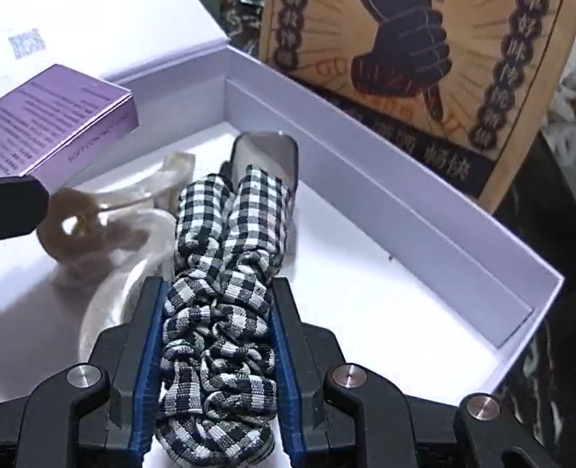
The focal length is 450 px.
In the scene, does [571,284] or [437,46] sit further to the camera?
[571,284]

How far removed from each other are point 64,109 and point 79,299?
0.309 ft

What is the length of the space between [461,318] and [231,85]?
0.607ft

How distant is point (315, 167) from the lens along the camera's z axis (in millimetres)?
238

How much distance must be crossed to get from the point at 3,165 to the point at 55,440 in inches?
3.63

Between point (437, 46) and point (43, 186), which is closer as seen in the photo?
point (43, 186)

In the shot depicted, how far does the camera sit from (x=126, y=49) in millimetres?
217

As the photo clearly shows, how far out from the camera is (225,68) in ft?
0.833

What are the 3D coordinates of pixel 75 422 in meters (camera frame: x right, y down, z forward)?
(-0.036, 0.035, 0.068)

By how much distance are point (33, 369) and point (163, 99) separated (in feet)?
0.529

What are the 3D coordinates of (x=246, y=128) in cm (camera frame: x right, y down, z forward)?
(-2.5, -6.5, 26.8)

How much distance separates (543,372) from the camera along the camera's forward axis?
0.615ft

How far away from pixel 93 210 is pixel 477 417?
16.2 centimetres

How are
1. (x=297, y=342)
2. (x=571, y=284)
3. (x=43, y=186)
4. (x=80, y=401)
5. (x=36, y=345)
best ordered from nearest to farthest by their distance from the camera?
(x=80, y=401) < (x=297, y=342) < (x=43, y=186) < (x=36, y=345) < (x=571, y=284)

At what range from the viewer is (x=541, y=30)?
6.09 inches

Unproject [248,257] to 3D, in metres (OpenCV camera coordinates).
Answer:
(-0.010, 0.006, 0.117)

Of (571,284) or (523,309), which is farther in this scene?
(571,284)

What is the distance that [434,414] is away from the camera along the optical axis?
8.0 centimetres

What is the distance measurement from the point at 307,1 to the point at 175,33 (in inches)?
3.18

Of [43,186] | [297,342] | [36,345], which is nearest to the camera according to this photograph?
[297,342]

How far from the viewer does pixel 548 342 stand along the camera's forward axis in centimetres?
19.9

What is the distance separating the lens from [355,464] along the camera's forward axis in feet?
0.224

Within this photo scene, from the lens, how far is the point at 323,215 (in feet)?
0.778
